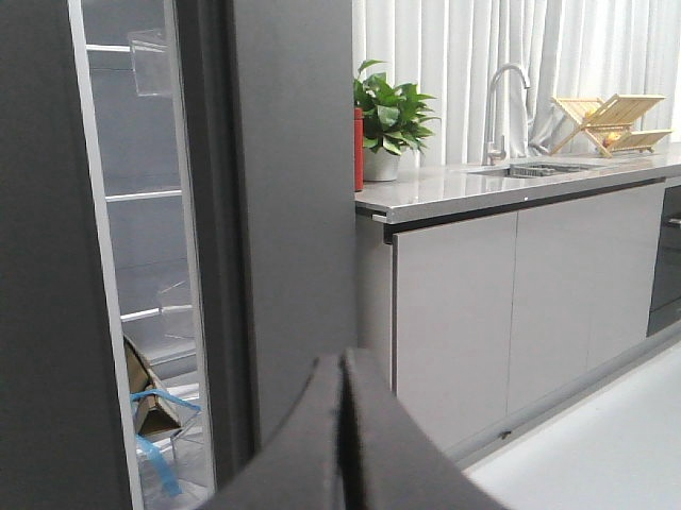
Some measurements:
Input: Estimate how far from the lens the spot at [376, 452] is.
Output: About 7.5 centimetres
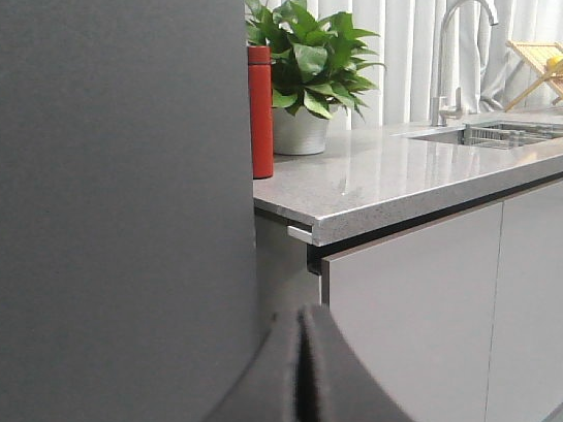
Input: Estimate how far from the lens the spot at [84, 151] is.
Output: About 44.0 centimetres
